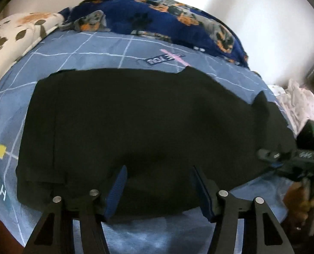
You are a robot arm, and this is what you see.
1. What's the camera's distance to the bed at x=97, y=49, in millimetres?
Approximately 249 mm
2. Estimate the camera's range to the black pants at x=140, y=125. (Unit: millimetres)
Approximately 146 mm
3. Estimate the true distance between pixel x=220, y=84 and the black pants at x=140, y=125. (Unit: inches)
Approximately 8 in
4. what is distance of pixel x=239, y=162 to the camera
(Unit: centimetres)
Approximately 17 cm
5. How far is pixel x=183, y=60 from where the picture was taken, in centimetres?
Approximately 32 cm
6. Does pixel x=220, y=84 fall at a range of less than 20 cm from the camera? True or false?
False
